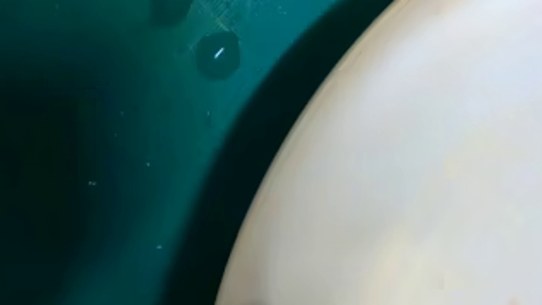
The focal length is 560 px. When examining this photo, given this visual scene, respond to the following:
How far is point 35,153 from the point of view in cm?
9.2

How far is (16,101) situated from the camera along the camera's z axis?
0.090m

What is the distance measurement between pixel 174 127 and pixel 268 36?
0.024m

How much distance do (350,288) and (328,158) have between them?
2.6 centimetres

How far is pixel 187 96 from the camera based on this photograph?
0.099m

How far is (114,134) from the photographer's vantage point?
96 millimetres

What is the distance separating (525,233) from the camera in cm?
11.6

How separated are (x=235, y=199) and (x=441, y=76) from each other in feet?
0.144

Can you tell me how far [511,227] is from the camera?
0.376ft

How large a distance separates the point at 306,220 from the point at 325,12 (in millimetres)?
38

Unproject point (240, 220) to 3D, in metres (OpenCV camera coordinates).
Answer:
(-0.006, 0.013, 0.105)

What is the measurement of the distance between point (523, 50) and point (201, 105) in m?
0.061

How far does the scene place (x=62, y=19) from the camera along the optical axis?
0.091 m

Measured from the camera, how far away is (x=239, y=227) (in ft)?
0.346

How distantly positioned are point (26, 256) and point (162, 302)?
0.085 feet

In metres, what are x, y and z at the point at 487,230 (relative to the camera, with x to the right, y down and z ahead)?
(0.042, 0.015, 0.113)

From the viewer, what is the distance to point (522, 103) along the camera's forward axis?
111 mm

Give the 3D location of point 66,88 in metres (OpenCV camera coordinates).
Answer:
(-0.035, -0.011, 0.092)
